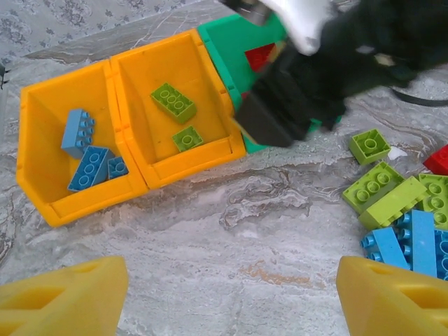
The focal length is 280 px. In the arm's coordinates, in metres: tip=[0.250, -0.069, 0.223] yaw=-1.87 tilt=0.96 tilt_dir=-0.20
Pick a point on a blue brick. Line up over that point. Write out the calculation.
Blue brick: at (380, 244)
Going straight down, the gripper lands at: (258, 303)
Gap right in the image ≈ 0.118 m
Gap up in the image ≈ 0.048 m
Image right, in the arm's axes = (cos(yaw), sin(yaw)) = (cos(-1.87), sin(-1.87)) = (-0.295, -0.956)
Image up, in the arm's axes = (-sin(yaw), cos(yaw)) = (0.956, -0.295)
Move = gap right × image right + gap up × image up = 0.118 × (-0.295, -0.956) + 0.048 × (0.956, -0.295) = (0.011, -0.127) m
New position = tip + move = (0.250, -0.069) + (0.011, -0.127) = (0.261, -0.196) m
Length of the move = √(0.011² + (-0.127)²) = 0.127 m
Lined up to begin with (within 0.02 m)? 0.127 ≥ 0.02, so no
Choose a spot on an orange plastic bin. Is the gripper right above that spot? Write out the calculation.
Orange plastic bin: at (176, 61)
Going straight down, the gripper lands at: (258, 303)
Gap right in the image ≈ -0.097 m
Gap up in the image ≈ 0.302 m
Image right, in the arm's axes = (cos(yaw), sin(yaw)) = (cos(-1.87), sin(-1.87)) = (-0.295, -0.956)
Image up, in the arm's axes = (-sin(yaw), cos(yaw)) = (0.956, -0.295)
Move = gap right × image right + gap up × image up = -0.097 × (-0.295, -0.956) + 0.302 × (0.956, -0.295) = (0.317, 0.004) m
New position = tip + move = (0.250, -0.069) + (0.317, 0.004) = (0.567, -0.065) m
Length of the move = √(0.317² + 0.004²) = 0.317 m
Lined up (within 0.02 m)? 0.317 ≥ 0.02, so no
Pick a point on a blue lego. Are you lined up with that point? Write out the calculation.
Blue lego: at (78, 132)
Going straight down, the gripper lands at: (258, 303)
Gap right in the image ≈ -0.229 m
Gap up in the image ≈ 0.203 m
Image right, in the arm's axes = (cos(yaw), sin(yaw)) = (cos(-1.87), sin(-1.87)) = (-0.295, -0.956)
Image up, in the arm's axes = (-sin(yaw), cos(yaw)) = (0.956, -0.295)
Move = gap right × image right + gap up × image up = -0.229 × (-0.295, -0.956) + 0.203 × (0.956, -0.295) = (0.262, 0.159) m
New position = tip + move = (0.250, -0.069) + (0.262, 0.159) = (0.512, 0.090) m
Length of the move = √(0.262² + 0.159²) = 0.306 m
Lined up (within 0.02 m)? 0.306 ≥ 0.02, so no
